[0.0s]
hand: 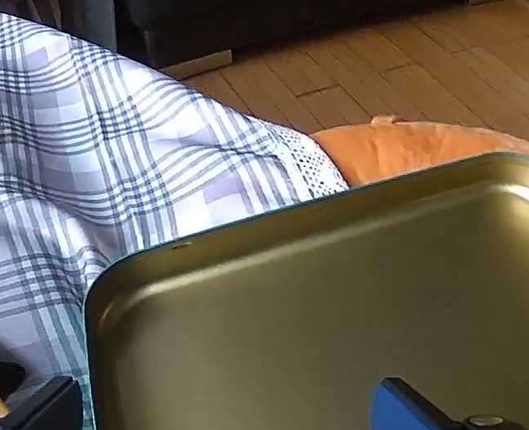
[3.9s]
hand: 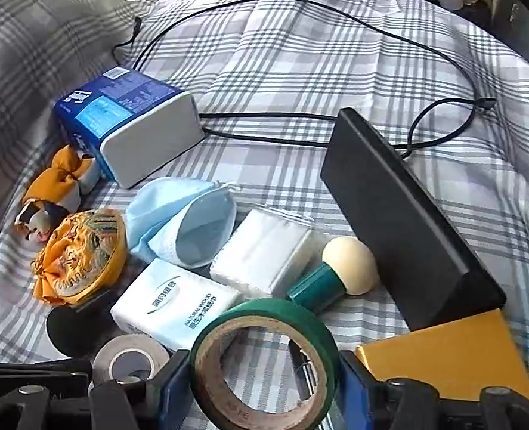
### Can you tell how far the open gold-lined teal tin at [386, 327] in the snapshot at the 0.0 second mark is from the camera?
The open gold-lined teal tin at [386, 327] in the snapshot at the 0.0 second mark sits about 32.5cm away.

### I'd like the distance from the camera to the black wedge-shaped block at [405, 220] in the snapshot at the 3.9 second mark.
About 24.6cm.

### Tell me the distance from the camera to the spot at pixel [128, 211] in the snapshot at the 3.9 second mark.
30.6cm.

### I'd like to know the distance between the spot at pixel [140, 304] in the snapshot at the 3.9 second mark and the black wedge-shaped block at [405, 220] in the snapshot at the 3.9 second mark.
Close to 16.5cm.

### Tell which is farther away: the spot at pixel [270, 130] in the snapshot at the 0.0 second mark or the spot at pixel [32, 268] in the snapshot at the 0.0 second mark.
The spot at pixel [270, 130] in the snapshot at the 0.0 second mark is further away.

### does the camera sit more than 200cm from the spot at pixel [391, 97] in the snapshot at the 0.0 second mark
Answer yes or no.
No

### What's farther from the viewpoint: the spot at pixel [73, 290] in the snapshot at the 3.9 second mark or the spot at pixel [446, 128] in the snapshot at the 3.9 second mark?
Farther: the spot at pixel [446, 128] in the snapshot at the 3.9 second mark

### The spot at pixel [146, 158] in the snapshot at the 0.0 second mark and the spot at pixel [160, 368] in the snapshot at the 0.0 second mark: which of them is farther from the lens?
The farther one is the spot at pixel [146, 158] in the snapshot at the 0.0 second mark.

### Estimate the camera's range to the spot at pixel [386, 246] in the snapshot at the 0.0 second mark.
Close to 36.1cm.

